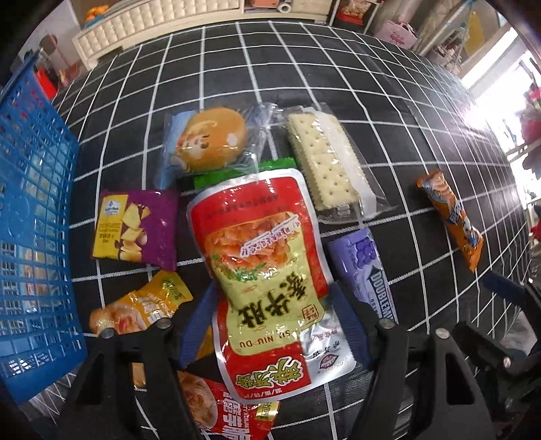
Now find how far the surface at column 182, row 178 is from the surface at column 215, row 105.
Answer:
Estimated: 6.2 cm.
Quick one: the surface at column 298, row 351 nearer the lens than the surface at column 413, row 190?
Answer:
yes
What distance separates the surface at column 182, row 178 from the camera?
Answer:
12.0 cm from the camera.
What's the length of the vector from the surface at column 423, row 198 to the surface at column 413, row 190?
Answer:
I'd say 1.3 cm.
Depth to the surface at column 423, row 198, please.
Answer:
That's 13.4 cm.
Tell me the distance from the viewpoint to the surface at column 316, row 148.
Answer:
12.6 cm from the camera.
